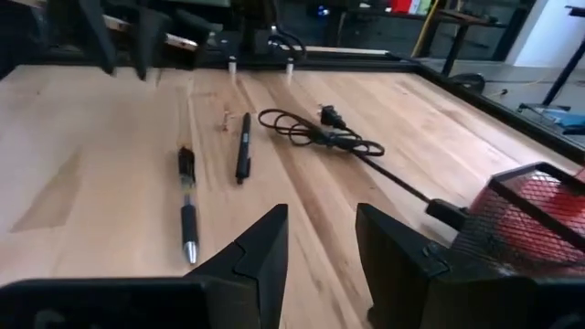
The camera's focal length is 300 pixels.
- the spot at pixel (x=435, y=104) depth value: 0.53 m
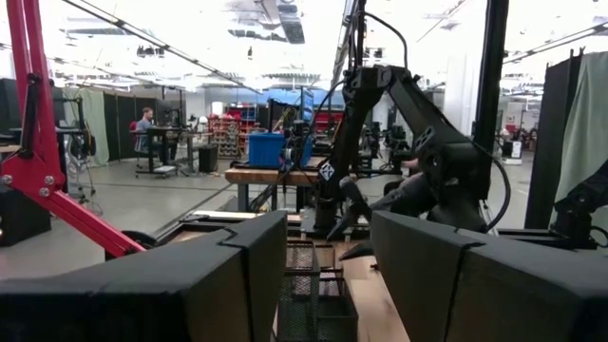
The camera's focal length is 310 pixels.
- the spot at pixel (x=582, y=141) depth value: 2.38 m
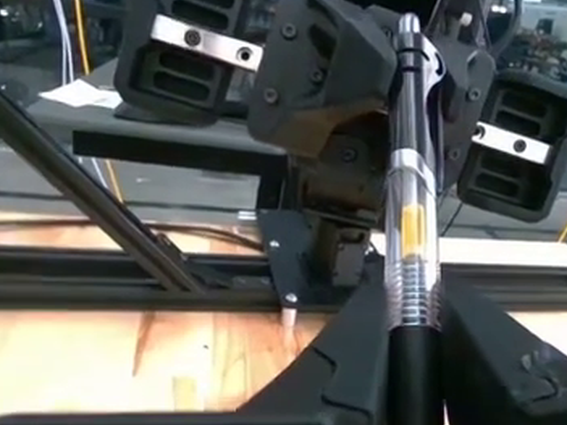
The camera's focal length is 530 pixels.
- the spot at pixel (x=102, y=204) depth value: 0.42 m
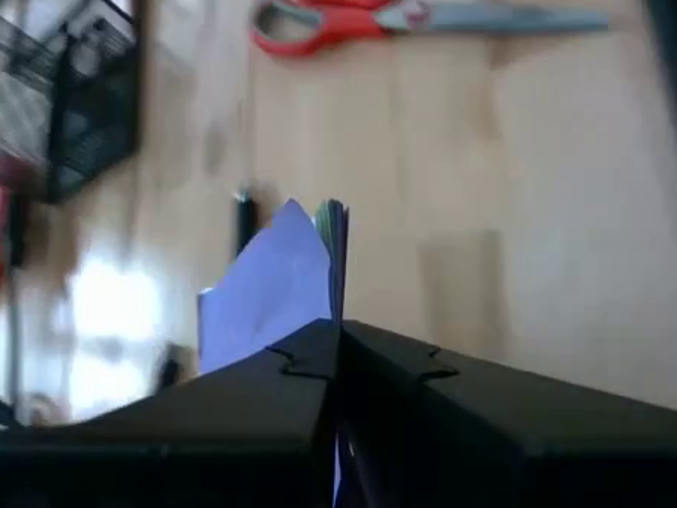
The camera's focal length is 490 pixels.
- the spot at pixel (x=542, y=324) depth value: 0.17 m
